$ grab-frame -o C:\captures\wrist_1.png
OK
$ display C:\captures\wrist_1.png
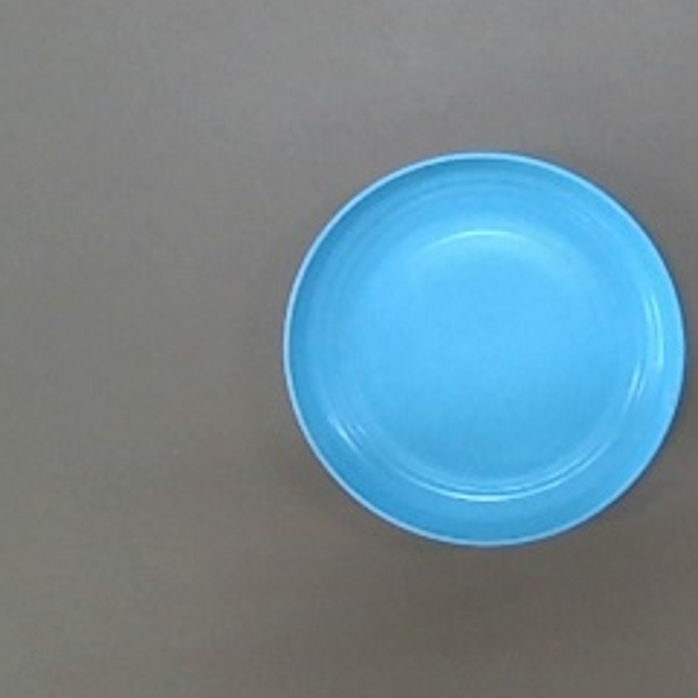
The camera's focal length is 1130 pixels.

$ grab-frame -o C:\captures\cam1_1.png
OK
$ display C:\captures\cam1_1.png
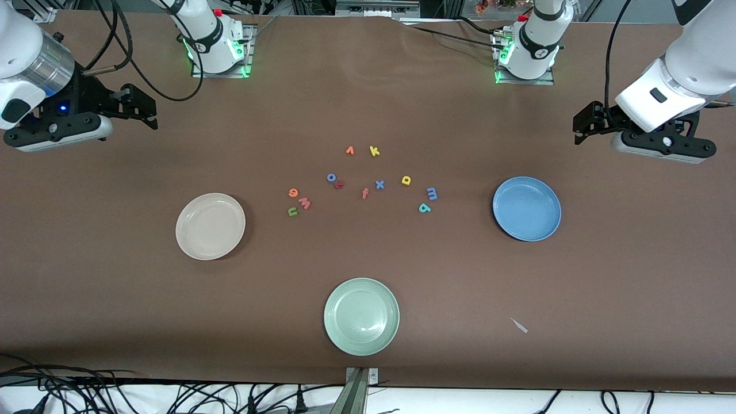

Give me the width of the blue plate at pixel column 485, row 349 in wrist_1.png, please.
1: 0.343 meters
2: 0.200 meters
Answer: 2
